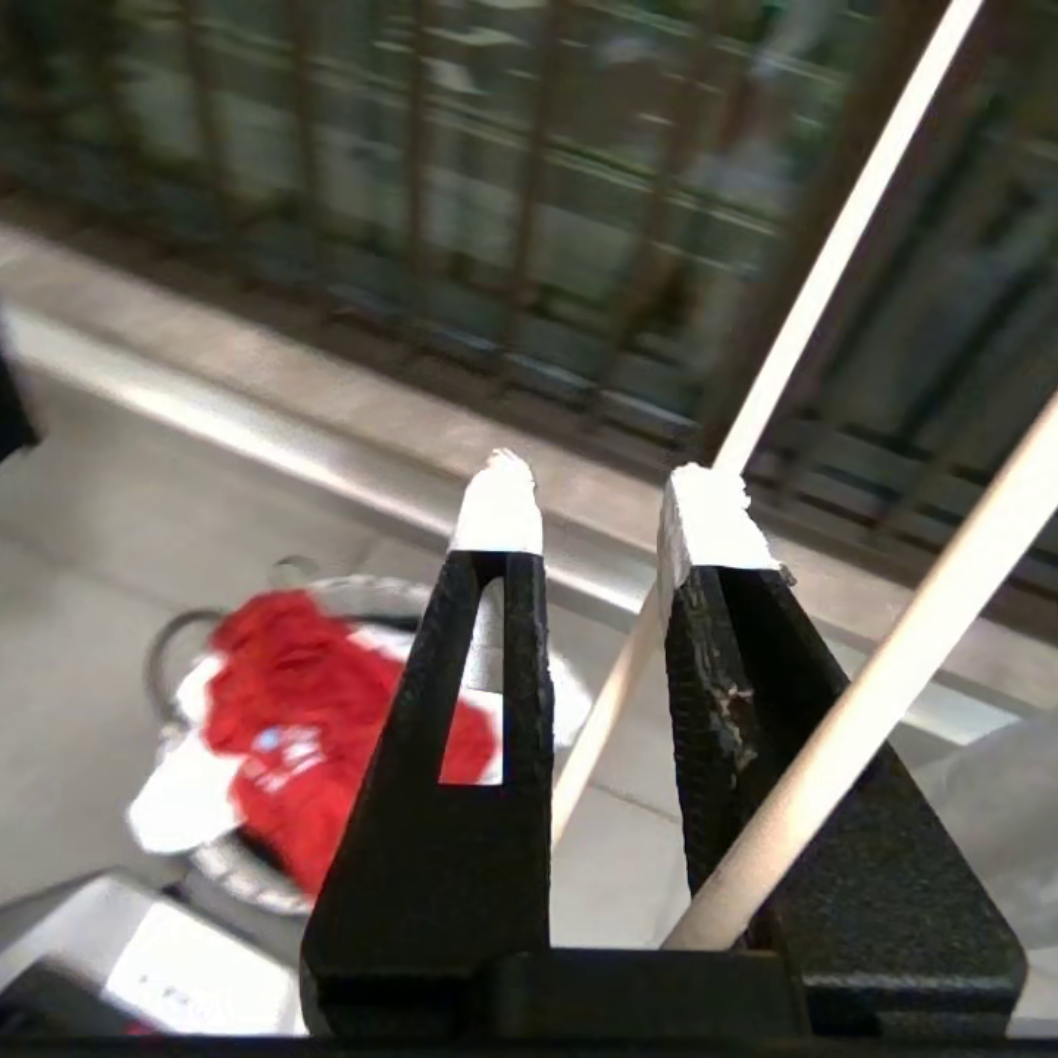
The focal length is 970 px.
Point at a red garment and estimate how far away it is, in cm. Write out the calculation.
Pixel: (303, 688)
Edges: (244, 823), (323, 613)
Span in the image = sqrt((323 - 244)^2 + (823 - 613)^2) = 224 px
Actual span: about 22.2 cm
Depth = focal length * actual span / span in the image = 970 * 22.2 / 224 = 96.1 cm
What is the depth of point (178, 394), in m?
1.423
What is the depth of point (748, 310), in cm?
100.0
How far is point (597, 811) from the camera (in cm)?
130.1
